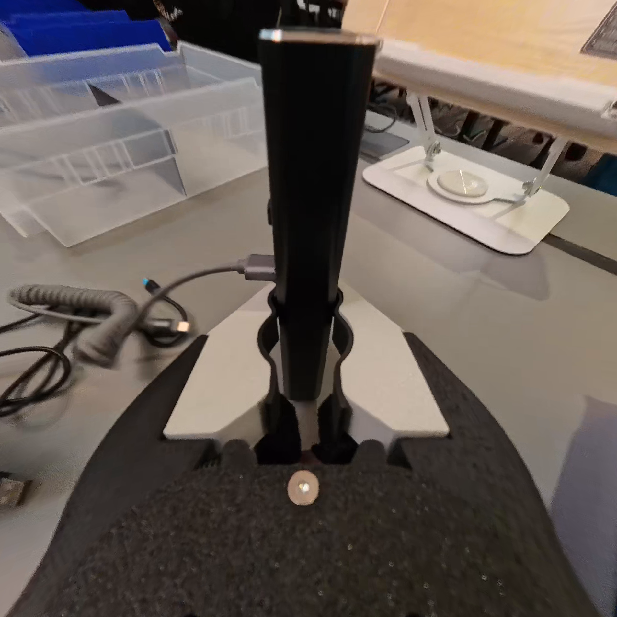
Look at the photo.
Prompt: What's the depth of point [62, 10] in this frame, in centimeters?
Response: 93.2 centimeters.

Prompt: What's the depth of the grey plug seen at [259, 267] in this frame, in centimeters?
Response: 12.2 centimeters.

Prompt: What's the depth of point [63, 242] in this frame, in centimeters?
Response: 25.4 centimeters.

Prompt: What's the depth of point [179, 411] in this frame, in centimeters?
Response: 6.8 centimeters.

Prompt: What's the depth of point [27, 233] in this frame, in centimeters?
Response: 23.0 centimeters.

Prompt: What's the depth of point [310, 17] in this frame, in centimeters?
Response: 203.3 centimeters.

